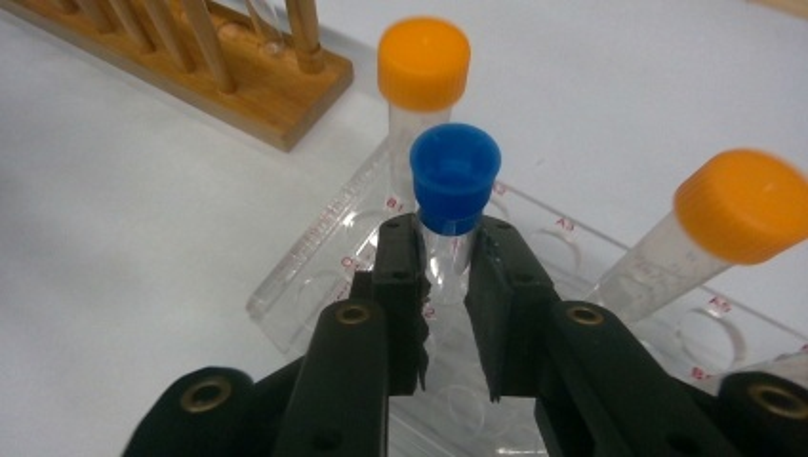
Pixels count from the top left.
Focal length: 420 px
For a robot that picked up the orange cap at pixel <742, 198>, which way would it carry it to reach the blue cap at pixel <456, 158>, left or right in the frame?
[a] right
[b] left
Answer: b
Is the blue cap at pixel <456, 158> wider than 3 cm across?
[a] Yes
[b] No
Answer: b
